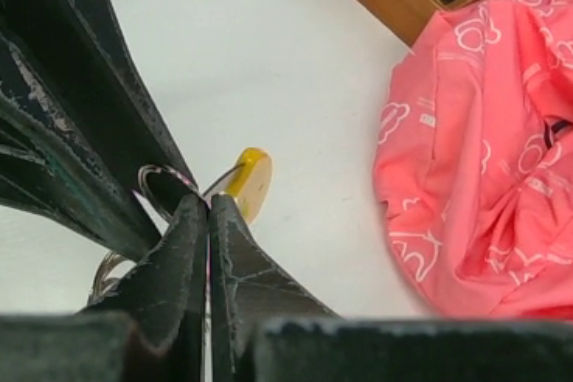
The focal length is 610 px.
**Would you say the pink cloth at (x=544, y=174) is less than 400 millimetres from the gripper's fingertips? True or false?**
True

